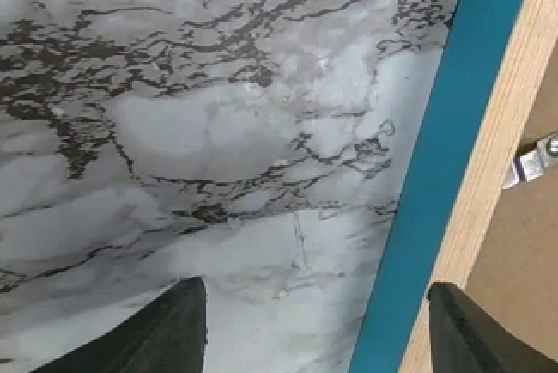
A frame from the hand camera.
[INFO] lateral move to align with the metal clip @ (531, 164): 6 cm right
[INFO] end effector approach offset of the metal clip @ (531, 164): 6 cm
